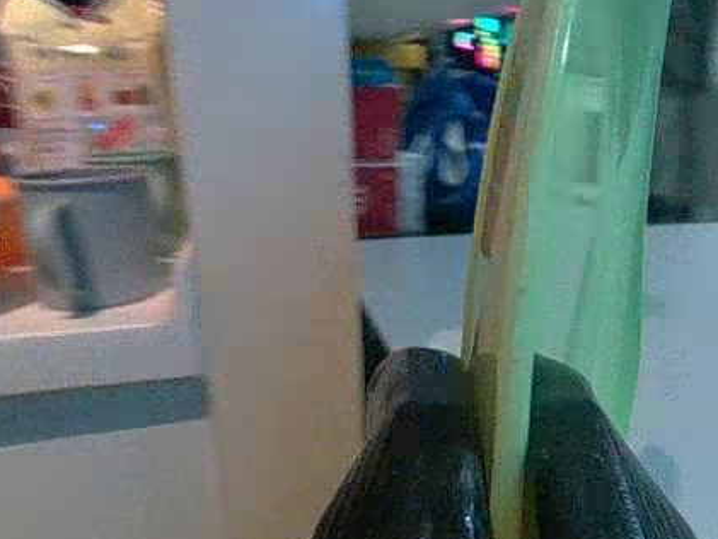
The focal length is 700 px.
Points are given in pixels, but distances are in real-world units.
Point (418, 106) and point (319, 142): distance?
73.1 centimetres
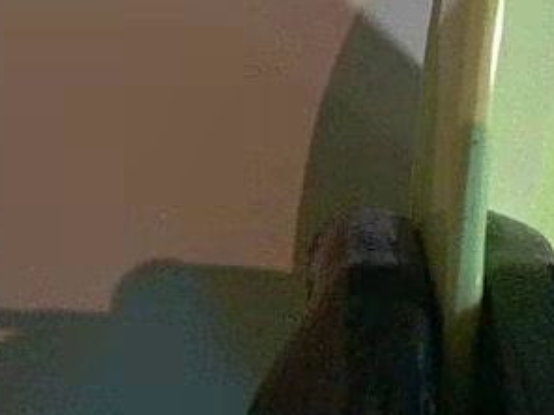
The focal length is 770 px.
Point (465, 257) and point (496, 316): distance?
0.6 centimetres
